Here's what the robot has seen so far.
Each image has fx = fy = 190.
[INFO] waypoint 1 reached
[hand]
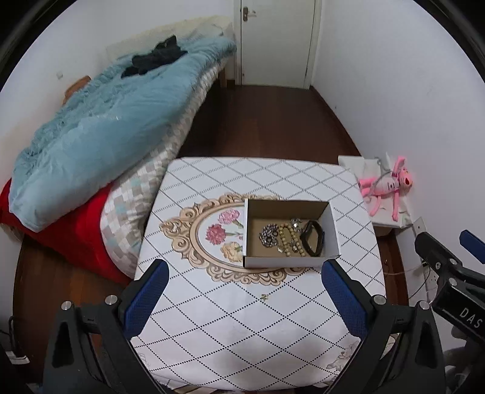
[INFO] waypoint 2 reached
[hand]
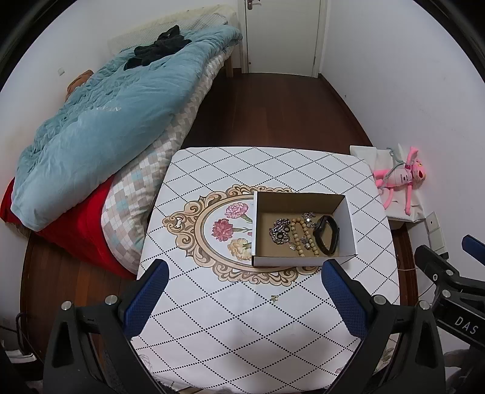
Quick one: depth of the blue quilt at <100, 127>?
Approximately 13.0 inches.

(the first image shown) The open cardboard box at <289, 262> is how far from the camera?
Somewhere near 12.6 inches.

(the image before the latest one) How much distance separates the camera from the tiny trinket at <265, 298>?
Roughly 12.5 inches.

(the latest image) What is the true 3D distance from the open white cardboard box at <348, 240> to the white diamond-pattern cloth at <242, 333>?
About 9.7 inches, straight-line.

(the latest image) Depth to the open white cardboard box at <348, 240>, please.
The camera is 11.3 inches from the open white cardboard box at <348, 240>.

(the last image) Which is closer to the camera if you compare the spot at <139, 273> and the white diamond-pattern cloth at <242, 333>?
The white diamond-pattern cloth at <242, 333> is closest.

